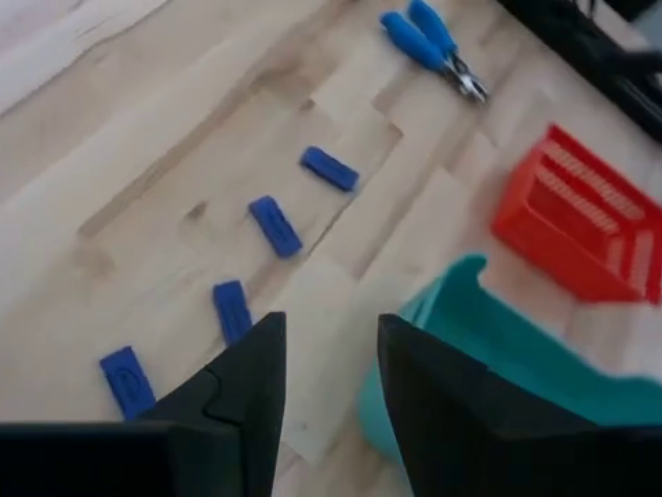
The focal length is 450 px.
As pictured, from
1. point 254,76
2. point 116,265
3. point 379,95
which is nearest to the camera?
point 116,265

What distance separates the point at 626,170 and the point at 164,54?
0.525m

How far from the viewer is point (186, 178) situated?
1.065ft

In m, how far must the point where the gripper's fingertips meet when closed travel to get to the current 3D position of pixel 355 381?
0.227

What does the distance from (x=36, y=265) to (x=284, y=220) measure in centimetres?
17.0

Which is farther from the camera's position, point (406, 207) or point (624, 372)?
point (624, 372)

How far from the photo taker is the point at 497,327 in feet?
1.161

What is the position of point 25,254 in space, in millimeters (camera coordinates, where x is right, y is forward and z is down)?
(-192, 263, 4)

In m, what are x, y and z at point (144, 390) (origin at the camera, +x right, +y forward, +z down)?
(-0.114, 0.262, 0.086)

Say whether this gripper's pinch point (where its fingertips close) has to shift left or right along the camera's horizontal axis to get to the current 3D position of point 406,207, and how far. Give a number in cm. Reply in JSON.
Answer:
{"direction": "right", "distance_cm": 6.4}

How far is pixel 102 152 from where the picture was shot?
305 mm

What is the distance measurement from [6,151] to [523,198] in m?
0.390

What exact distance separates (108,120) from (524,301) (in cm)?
37.9

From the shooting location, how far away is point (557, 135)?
1.407 feet

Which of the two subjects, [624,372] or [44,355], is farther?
[624,372]

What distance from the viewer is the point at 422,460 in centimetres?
8.1

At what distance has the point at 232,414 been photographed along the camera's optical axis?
6.0cm

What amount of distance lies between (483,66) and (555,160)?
0.143 meters

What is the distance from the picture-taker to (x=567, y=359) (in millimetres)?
355

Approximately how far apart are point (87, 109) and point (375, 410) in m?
0.291

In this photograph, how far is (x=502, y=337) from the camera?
1.179 ft

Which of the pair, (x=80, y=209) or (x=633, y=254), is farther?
(x=633, y=254)

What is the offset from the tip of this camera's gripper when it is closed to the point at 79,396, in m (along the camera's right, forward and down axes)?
(-0.149, 0.139, 0.068)

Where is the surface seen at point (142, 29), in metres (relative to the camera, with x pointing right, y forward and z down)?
(-0.155, 0.354, -0.180)

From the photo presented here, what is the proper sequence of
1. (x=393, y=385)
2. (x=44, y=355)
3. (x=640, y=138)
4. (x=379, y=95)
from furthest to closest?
(x=640, y=138) > (x=379, y=95) > (x=44, y=355) > (x=393, y=385)

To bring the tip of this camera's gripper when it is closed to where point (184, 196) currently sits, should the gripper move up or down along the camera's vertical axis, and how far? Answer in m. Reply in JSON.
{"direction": "up", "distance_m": 0.058}

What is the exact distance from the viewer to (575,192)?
1.519 feet
